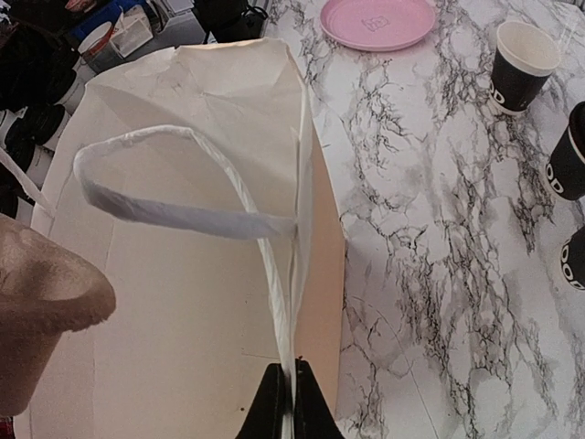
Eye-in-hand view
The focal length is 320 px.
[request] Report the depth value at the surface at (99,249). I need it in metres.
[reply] I'd say 0.133 metres.
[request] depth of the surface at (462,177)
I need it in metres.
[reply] 0.339 metres or so.
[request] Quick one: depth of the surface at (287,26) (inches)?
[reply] Approximately 20.4 inches.
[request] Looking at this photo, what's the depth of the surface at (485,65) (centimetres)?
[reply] About 38.1 centimetres from the camera.
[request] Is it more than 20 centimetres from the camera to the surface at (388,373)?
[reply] Yes.
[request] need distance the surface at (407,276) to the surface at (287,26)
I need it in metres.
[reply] Approximately 0.484 metres.
